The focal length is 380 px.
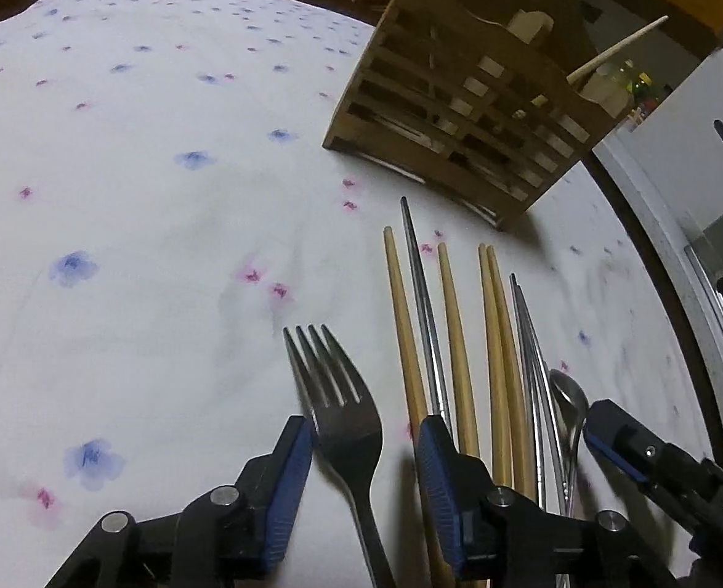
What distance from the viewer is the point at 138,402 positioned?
0.335 feet

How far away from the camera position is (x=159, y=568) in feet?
0.192

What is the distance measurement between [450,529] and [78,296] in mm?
138

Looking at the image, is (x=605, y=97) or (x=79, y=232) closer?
(x=79, y=232)

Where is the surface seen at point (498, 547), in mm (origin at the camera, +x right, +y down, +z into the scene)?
(29, 53, 64)

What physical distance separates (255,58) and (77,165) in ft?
0.587

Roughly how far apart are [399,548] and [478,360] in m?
0.097

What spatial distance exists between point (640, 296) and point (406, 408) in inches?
13.97

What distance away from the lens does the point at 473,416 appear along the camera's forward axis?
0.504 feet

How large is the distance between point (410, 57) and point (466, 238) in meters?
0.114

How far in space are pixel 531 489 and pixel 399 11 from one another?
238 millimetres

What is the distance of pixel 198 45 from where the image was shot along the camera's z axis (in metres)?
0.235

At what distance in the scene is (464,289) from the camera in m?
0.201

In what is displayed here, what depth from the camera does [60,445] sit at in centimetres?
8.2

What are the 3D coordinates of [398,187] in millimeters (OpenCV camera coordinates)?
(22, -66, 226)

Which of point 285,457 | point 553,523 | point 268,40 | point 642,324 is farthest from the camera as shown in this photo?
point 642,324

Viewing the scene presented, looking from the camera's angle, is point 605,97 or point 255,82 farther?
point 255,82

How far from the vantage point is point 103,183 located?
5.38 inches

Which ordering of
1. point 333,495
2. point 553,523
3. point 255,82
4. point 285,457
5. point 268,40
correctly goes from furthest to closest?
point 268,40 > point 255,82 > point 333,495 > point 285,457 > point 553,523

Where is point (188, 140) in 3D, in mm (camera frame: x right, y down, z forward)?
(-90, -82, 173)

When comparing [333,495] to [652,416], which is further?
[652,416]

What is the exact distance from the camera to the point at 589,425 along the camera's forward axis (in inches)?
6.60

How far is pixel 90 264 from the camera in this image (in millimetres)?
117
